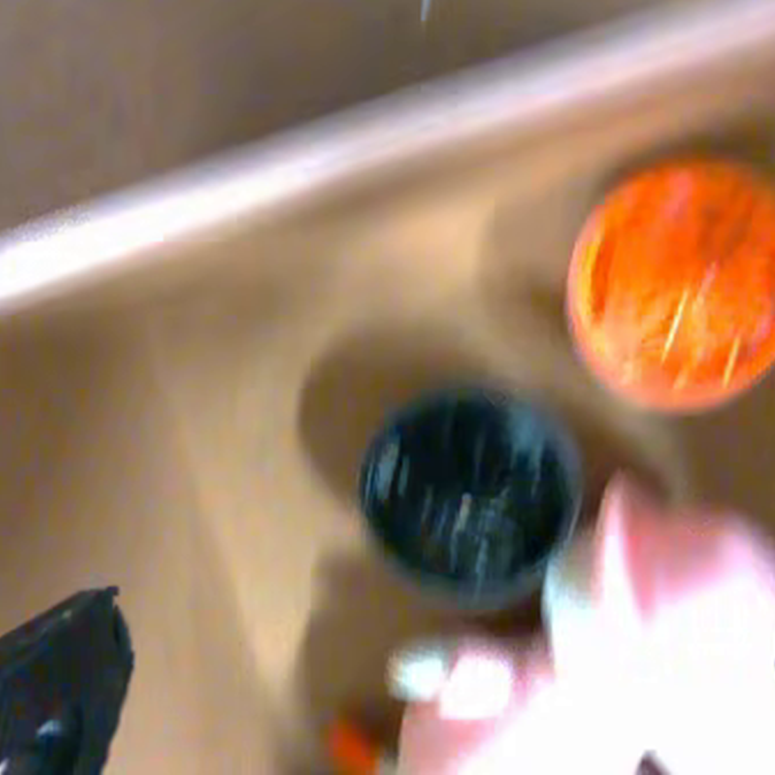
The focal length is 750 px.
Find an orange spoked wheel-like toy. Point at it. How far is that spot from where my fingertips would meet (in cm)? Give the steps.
Where the fingertips would meet: at (452, 627), depth ~ 9.5 cm
Orange spoked wheel-like toy: at (684, 295), depth ~ 16.5 cm
Ahead = object depth - fingertip depth = 16.5 - 9.5 = 7.0 cm
Right of the fingertips ~ 5.1 cm
Down from the fingertips ~ -4.9 cm
Straight-line distance = sqrt(ahead**2 + right**2 + down**2) = sqrt(7.0**2 + 5.1**2 + (-4.9)**2) = 10.0 cm
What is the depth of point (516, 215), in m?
0.190
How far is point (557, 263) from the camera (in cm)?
19.0
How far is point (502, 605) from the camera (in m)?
0.198
